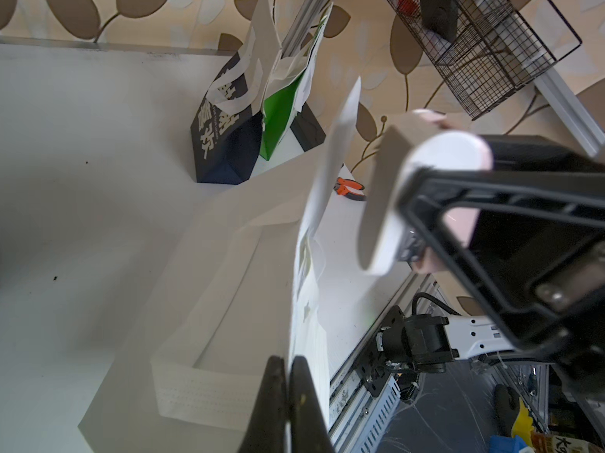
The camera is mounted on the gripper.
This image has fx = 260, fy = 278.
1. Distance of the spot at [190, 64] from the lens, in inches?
22.0 in
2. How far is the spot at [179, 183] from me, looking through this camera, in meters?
0.438 m
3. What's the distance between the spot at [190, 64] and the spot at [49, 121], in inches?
12.0 in
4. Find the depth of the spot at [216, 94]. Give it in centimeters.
39.2 cm
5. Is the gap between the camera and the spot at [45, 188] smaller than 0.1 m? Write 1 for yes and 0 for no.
0
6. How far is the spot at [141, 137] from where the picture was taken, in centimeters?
42.9 cm
